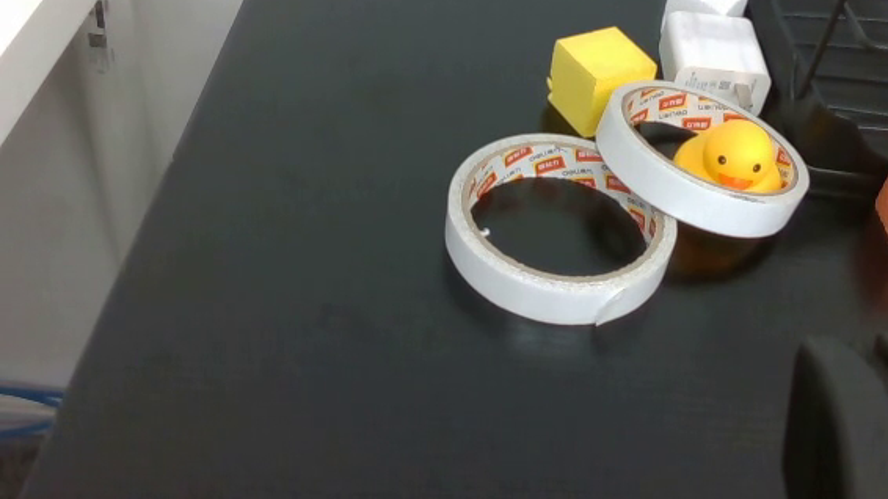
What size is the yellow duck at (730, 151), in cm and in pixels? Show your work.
True span ≈ 4.0 cm
Edges: (690, 138), (777, 167)
Apparent span = √((777 − 690)² + (167 − 138)²) = 92 px
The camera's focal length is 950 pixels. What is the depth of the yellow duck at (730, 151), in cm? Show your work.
Distance from the camera = focal length × true span / apparent span = 950 × 4.0 / 92 = 41.3 cm
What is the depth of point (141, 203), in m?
0.819
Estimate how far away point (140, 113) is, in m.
0.764
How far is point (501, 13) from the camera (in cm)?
52.7
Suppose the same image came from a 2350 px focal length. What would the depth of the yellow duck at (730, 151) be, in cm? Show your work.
Distance from the camera = focal length × true span / apparent span = 2350 × 4.0 / 92 = 102.2 cm
